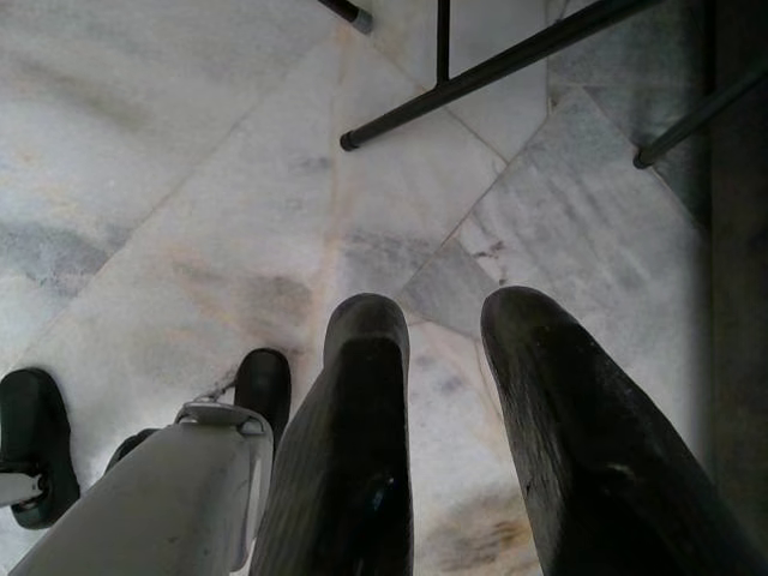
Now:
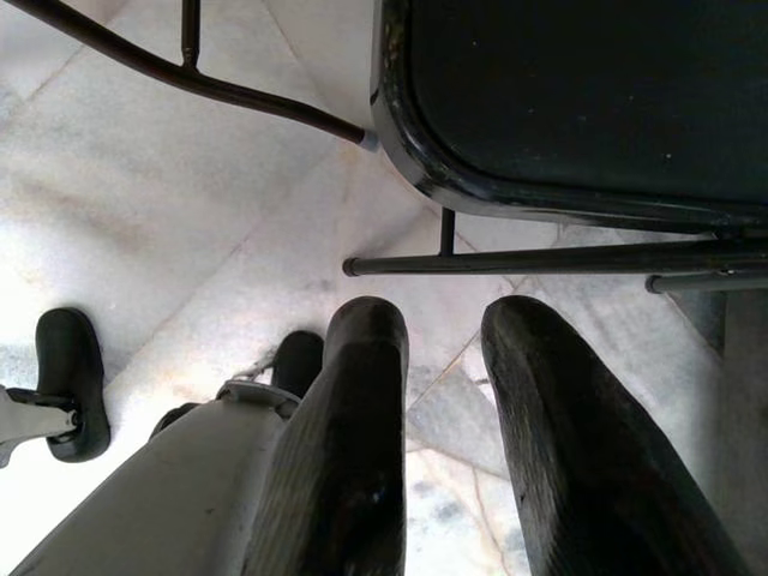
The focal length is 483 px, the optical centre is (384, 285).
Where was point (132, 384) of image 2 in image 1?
[133, 260]
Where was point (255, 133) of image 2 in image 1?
[251, 16]
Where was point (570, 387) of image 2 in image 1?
on the gripper
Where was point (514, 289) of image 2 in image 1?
[506, 165]
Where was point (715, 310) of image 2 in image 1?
[700, 184]
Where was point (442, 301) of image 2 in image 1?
[437, 179]
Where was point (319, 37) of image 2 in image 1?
out of view
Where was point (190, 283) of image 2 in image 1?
[189, 160]
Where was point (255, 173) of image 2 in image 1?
[252, 53]
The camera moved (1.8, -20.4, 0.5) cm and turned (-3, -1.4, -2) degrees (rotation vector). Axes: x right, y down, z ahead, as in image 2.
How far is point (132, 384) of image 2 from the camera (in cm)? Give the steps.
Same point in image 1: (133, 260)
Lens distortion: small
Corrected for the turn = (133, 260) rotated by (3, 1.4, 2) degrees = (148, 227)
Parallax in y = 227 - 384 = -157 px
Pixels from centre = 227 - 285 = -58 px
Depth = (focal length * move down - pixels from centre * move ahead) / parallax = (483 * (-20.4) - (-58) * 0.5) / (-157) = (-9853.2 - (-29)) / (-157) = -9824.2 / (-157) = 62.6 cm
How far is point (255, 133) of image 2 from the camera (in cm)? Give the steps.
Same point in image 1: (251, 16)
Lens distortion: small
Corrected for the turn = (251, 16) rotated by (3, 1.4, 2) degrees = (270, -21)
Parallax in y = -21 - 133 = -154 px
Pixels from centre = -21 - 285 = -306 px
Depth = (focal length * move down - pixels from centre * move ahead) / parallax = (483 * (-20.4) - (-306) * 0.5) / (-154) = (-9853.2 - (-153)) / (-154) = -9700.2 / (-154) = 63.0 cm
